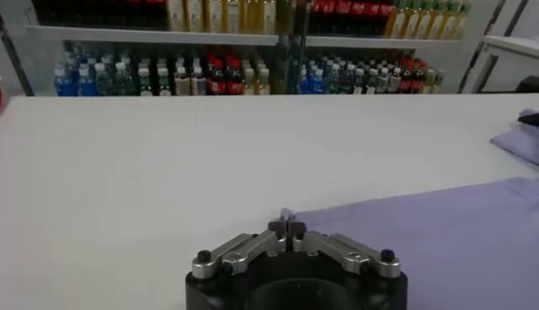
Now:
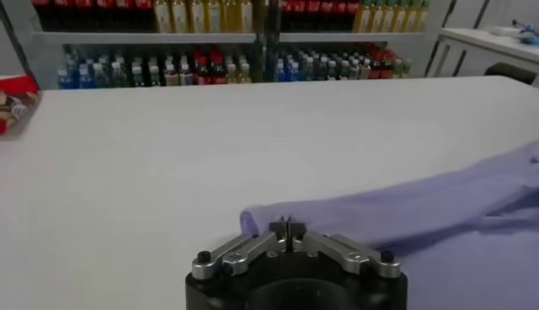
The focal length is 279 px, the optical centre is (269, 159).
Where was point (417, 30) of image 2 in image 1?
[454, 38]
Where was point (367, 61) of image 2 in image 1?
[397, 69]
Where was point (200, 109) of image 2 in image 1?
[231, 134]
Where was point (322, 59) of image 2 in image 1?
[349, 66]
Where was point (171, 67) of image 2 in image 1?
[182, 70]
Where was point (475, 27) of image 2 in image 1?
[507, 35]
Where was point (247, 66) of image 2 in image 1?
[266, 71]
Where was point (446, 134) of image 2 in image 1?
out of view
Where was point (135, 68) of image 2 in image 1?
[141, 70]
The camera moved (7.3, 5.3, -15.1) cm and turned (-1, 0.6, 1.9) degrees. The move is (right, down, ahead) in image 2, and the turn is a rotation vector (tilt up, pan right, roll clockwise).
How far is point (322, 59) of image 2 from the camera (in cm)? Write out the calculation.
In image 1: (349, 66)
Lens distortion: small
With the camera's turn undone = (349, 66) rotated by (1, -0.6, -1.9) degrees = (343, 58)
Shift in x = 343 − 322 = 21 px
Pixels from centre = 343 − 269 = 74 px
Depth = (focal length × move right − pixels from centre × move ahead) / shift = (279 × 7.3 − 74 × (-15.1)) / 21 = (2036.7 − (-1117.4)) / 21 = 3154.1 / 21 = 150.2 cm
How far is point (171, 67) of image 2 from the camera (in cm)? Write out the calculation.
In image 1: (182, 70)
Lens distortion: small
With the camera's turn undone = (182, 70) rotated by (1, -0.6, -1.9) degrees = (175, 67)
Shift in x = 175 − 171 = 4 px, too small to triangulate
Depth ≈ 128.4 cm
